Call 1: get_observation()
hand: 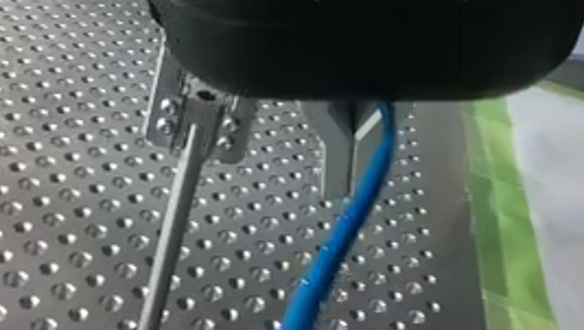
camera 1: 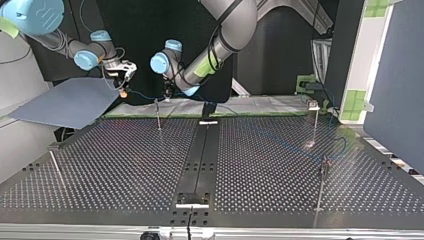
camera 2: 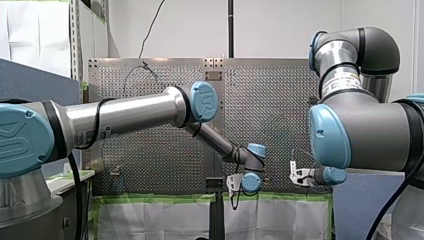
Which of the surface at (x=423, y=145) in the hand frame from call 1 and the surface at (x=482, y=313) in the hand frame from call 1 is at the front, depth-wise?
the surface at (x=482, y=313) in the hand frame from call 1

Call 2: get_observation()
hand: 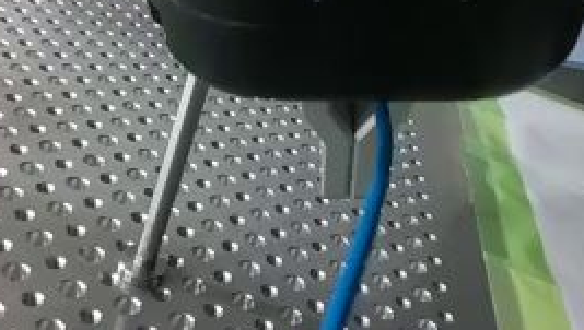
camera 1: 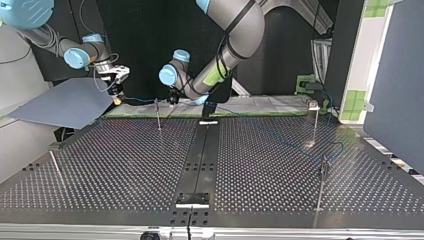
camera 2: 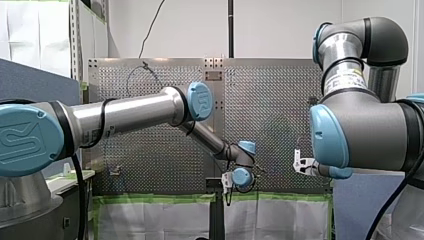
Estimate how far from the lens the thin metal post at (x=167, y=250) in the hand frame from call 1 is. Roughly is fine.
~23 centimeters

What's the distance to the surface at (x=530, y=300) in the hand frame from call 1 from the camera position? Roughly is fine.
~36 centimeters

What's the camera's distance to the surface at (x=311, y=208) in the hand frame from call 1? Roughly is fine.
~38 centimeters

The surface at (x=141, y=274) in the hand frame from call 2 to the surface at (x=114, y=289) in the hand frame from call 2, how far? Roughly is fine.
~1 centimeter

